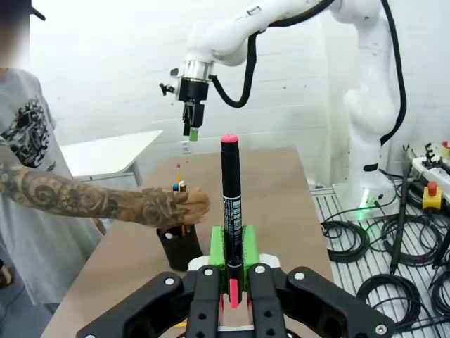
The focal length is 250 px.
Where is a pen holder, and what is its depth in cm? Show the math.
Pixel: (181, 249)
Edges: (165, 252), (198, 242)
Apparent size = √((198 − 165)² + (252 − 242)²) = 34 px
True size ≈ 7.2 cm
Distance = focal length × true size ÷ apparent size = 250 × 7.2 ÷ 34 = 52.9 cm
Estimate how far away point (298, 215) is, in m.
0.64
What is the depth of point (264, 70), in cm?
172.5
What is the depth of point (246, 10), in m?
0.52
